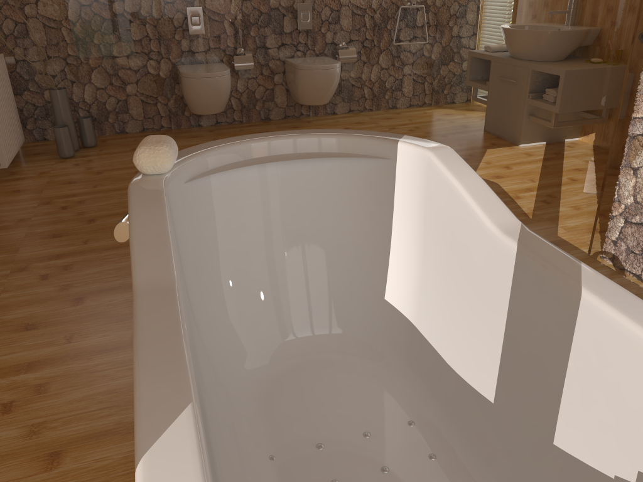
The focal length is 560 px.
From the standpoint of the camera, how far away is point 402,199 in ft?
5.39

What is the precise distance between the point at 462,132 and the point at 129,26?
2679mm

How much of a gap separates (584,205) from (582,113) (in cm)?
131

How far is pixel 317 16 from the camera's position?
459 centimetres

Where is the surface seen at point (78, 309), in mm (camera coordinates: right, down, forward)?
(-925, 260, 2123)

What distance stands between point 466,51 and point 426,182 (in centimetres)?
405

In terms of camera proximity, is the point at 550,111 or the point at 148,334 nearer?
the point at 148,334

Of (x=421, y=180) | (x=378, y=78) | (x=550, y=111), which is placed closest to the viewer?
(x=421, y=180)

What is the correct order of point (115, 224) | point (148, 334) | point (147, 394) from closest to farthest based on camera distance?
1. point (147, 394)
2. point (148, 334)
3. point (115, 224)

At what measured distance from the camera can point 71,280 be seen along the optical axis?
2.33 meters

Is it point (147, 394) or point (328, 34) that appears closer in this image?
point (147, 394)

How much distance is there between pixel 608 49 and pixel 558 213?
1.46 metres

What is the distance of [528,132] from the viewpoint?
394cm

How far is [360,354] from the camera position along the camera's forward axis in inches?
68.5

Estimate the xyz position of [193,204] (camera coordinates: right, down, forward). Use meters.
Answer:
(-0.35, -0.10, 1.53)

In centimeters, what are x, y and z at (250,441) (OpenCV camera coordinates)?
(-18, 51, 141)

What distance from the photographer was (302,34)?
182 inches

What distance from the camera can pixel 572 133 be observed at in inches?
160

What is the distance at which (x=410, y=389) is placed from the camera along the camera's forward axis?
1.58 m

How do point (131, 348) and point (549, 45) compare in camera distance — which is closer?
point (131, 348)

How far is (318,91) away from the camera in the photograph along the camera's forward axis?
4.40 metres

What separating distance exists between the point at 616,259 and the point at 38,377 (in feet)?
7.21

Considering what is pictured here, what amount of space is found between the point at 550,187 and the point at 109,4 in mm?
3350
